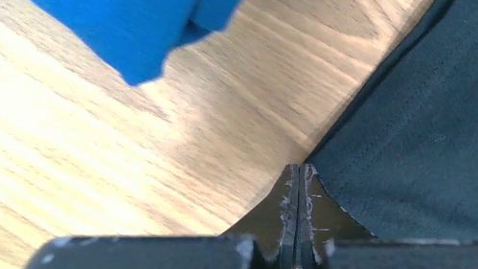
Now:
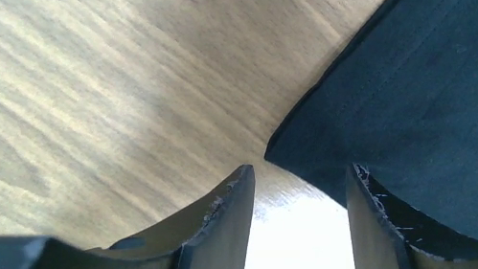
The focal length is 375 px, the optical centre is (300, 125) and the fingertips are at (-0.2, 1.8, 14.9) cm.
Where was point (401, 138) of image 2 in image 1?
[381, 222]
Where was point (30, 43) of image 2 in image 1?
[41, 169]
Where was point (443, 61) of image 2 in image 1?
[419, 151]
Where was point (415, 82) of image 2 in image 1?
[390, 171]
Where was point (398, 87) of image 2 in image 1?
[371, 176]
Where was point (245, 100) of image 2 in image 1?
[225, 200]
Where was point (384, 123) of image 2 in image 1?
[361, 210]
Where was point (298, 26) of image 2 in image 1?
[265, 133]
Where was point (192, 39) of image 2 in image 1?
[170, 153]
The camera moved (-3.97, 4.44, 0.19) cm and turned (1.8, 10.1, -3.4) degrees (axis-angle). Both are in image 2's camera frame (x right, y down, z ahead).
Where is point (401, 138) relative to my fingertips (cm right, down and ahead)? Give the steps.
Match in image 1: (381, 222)
Lens distortion: small
Without the rotation = (381, 222) rotated by (-1.8, -10.1, 3.4) degrees = (308, 235)
Parallax in y = 235 - 138 = 97 px
Pixels from centre = 235 - 125 = 110 px
Depth = (focal length * move down - pixels from centre * move ahead) / parallax = (375 * 4.44 - 110 * 0.19) / 97 = (1665 - 20.9) / 97 = 1644.1 / 97 = 16.9 cm
Right of the camera = (x - centre x) * depth / focal length = (401 - 300) * 16.9 / 375 = 4.6 cm
Down from the camera = (y - centre y) * depth / focal length = (138 - 125) * 16.9 / 375 = 0.6 cm
From the fingertips = (right, down, depth) - fingertips = (4.6, 0.6, 16.9) - (-0.2, 1.8, 14.9) = (4.8, -1.2, 2.0) cm
Would closing now pinch that exact spot? no
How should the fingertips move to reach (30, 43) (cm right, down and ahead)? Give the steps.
Match in image 1: (41, 169)
Lens distortion: small
Without the rotation = (41, 169) rotated by (-1.8, -10.1, 3.4) degrees = (-76, 169)
Parallax in y = 169 - 43 = 126 px
Pixels from centre = 169 - 125 = 44 px
Depth = (focal length * move down - pixels from centre * move ahead) / parallax = (375 * 4.44 - 44 * 0.19) / 126 = (1665 - 8.36) / 126 = 1656.64 / 126 = 13.1 cm
Right of the camera = (x - centre x) * depth / focal length = (30 - 300) * 13.1 / 375 = -9.4 cm
Down from the camera = (y - centre y) * depth / focal length = (43 - 125) * 13.1 / 375 = -2.9 cm
From the fingertips = (right, down, depth) - fingertips = (-9.4, -2.9, 13.1) - (-0.2, 1.8, 14.9) = (-9.2, -4.7, -1.8) cm
Would closing now pinch that exact spot? no
